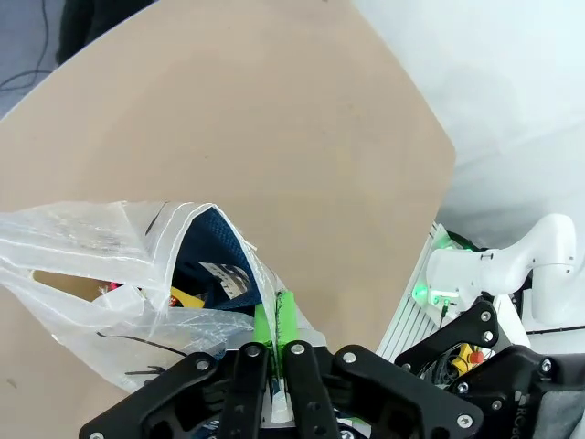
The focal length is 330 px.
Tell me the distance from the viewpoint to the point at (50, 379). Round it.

0.25m.

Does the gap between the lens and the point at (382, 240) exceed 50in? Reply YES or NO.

NO.

